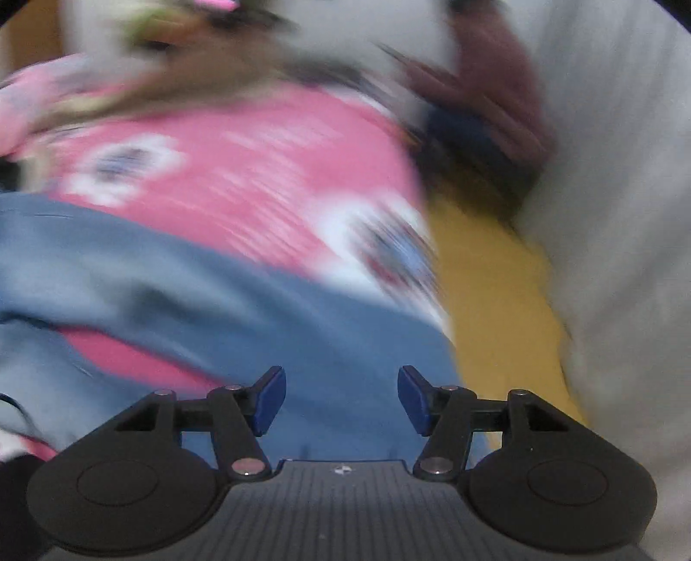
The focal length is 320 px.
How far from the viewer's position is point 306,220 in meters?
0.425

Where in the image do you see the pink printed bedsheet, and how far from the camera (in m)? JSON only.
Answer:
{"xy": [259, 164], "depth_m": 0.499}

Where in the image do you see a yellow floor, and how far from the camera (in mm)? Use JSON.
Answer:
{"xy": [497, 302], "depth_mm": 1062}

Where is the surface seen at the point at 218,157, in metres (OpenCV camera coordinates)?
(-0.225, -0.246, 0.510)

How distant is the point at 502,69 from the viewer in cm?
73.9

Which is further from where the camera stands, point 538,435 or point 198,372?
point 198,372

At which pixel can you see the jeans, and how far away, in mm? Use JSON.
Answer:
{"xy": [259, 302], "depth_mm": 334}

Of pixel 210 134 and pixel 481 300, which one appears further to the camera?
pixel 481 300

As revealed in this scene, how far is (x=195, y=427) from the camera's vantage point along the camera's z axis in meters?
0.081

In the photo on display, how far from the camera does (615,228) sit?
0.764 meters

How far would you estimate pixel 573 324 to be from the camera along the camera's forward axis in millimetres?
969

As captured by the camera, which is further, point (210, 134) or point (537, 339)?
point (537, 339)

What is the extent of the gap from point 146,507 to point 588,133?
4.691 feet

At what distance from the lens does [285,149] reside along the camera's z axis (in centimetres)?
53.2

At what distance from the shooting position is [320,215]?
43.2 centimetres

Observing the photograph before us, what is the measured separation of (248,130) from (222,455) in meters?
0.653

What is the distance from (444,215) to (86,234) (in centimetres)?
128.3

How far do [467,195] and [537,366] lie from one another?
879mm

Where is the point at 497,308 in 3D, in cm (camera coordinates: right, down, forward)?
(54.6, 5.1, 104.5)

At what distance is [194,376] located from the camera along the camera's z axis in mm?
284
